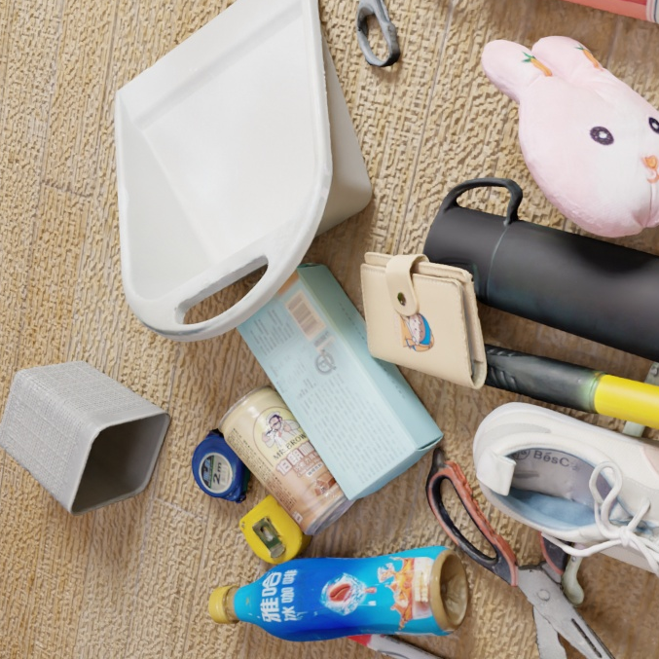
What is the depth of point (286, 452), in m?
0.686
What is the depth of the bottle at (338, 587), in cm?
70.7
